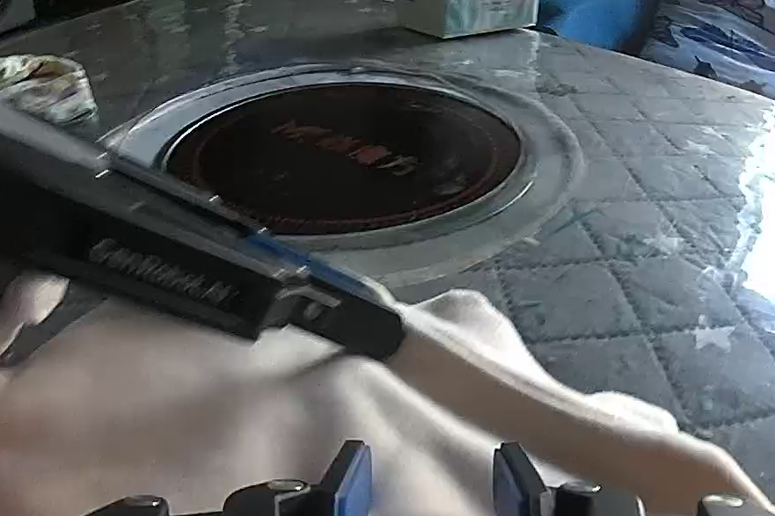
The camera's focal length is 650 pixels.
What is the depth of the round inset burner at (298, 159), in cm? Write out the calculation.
Actual size ≈ 22.5 cm
Edge pixels: (165, 167), (521, 148)
Size in the image = sqrt((521 - 165)^2 + (167 - 148)^2) = 357 px
Depth = focal length * actual size / size in the image = 650 * 22.5 / 357 = 41.0 cm
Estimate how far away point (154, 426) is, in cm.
18.4
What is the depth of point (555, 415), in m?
0.188
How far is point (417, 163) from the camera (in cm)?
38.6
